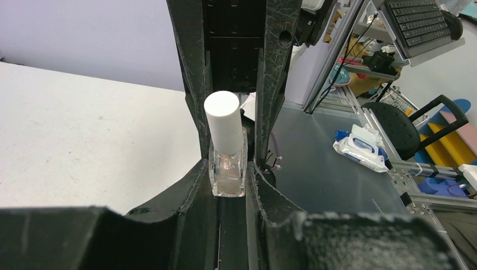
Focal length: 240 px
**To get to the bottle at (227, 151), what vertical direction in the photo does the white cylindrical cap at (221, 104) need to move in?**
down

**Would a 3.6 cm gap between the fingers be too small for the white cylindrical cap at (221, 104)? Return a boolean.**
False

